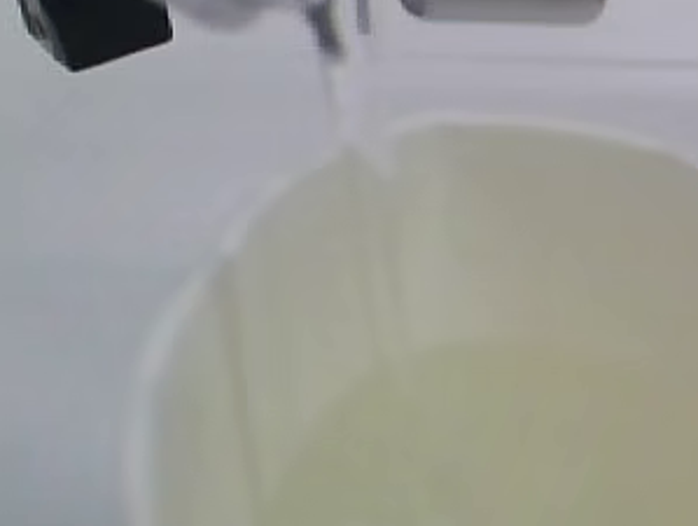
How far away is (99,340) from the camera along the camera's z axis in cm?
32.5

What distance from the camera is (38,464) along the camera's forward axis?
11.38 inches

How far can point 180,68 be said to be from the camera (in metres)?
0.449

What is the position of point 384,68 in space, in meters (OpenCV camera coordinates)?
(0.013, -0.073, 0.437)

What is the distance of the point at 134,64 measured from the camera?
455mm

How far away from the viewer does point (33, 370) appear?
31.8cm

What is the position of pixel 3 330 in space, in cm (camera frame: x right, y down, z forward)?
(-9.5, 1.9, 33.2)

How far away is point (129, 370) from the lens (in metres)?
0.313

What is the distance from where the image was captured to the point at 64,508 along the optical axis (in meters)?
0.277

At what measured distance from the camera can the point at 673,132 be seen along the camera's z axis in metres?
0.383

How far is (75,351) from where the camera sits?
1.058 ft

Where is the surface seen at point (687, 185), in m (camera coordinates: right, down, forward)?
(0.099, -0.023, 0.330)
